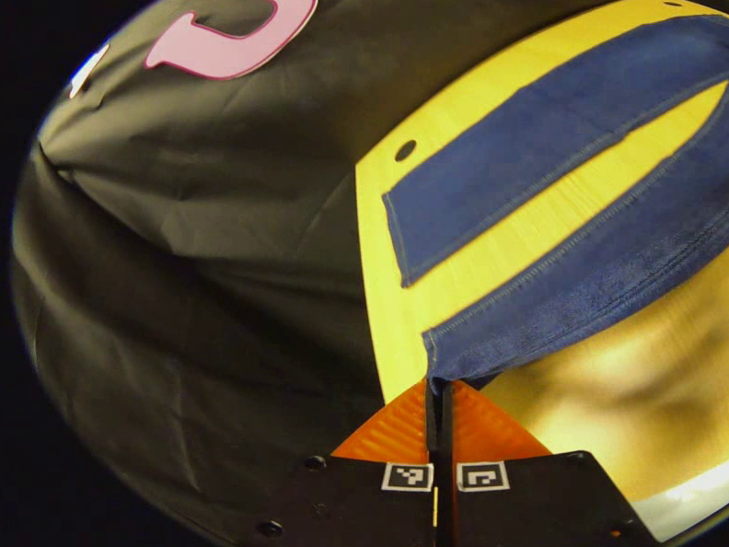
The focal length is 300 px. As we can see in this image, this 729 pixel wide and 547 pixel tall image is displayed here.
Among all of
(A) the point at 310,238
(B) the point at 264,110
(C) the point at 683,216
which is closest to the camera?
(C) the point at 683,216

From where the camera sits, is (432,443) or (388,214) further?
(388,214)

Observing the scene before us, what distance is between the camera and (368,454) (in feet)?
0.257

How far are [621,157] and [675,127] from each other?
79 mm

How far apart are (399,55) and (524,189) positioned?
482mm

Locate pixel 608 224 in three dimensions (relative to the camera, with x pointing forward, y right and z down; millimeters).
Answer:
(170, 189, -45)

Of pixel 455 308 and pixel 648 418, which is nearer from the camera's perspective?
pixel 648 418

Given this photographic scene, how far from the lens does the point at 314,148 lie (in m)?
0.657

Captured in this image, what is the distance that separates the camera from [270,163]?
66.6 cm

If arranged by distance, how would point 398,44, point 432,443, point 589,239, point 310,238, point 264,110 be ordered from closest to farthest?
1. point 432,443
2. point 589,239
3. point 398,44
4. point 264,110
5. point 310,238

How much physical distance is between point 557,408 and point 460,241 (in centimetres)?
21.2

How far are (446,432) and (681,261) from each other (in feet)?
0.644

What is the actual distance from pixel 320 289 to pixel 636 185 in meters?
0.771

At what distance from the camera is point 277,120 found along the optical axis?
573mm

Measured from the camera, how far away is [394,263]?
0.386 m

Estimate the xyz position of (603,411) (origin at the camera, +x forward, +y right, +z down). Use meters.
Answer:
(0.129, 0.151, 0.112)

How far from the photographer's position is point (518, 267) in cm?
23.2

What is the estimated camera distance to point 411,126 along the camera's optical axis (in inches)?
21.58

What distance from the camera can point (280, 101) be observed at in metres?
0.533

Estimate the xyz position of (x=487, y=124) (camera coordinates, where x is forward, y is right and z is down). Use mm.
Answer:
(350, 164, -248)

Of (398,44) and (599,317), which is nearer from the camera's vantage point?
(599,317)

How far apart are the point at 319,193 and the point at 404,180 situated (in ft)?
1.225

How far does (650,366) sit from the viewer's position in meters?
0.113
